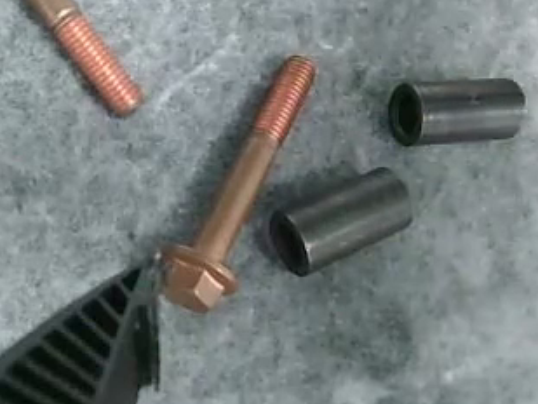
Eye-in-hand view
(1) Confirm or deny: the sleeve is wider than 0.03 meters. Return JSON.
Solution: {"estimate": false}
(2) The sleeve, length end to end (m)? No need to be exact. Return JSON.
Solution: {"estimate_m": 0.04}
